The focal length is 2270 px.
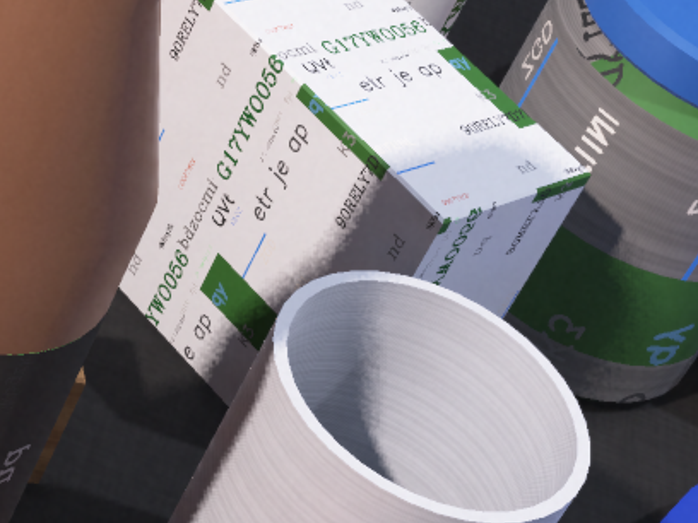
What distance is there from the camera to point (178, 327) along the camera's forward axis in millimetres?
590

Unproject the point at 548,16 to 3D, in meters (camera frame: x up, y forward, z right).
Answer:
(0.066, 0.616, 0.054)

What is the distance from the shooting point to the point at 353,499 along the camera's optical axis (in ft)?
1.464

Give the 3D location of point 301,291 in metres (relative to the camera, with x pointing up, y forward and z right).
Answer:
(-0.006, 0.479, -0.010)

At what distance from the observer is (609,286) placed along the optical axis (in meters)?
0.617

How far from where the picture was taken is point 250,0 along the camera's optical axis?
1.841ft

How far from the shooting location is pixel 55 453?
54.7 centimetres

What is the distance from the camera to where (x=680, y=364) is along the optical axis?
64.9 centimetres

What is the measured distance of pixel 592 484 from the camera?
62.3 cm

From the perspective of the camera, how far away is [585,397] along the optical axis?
25.25 inches

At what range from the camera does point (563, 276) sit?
618 millimetres
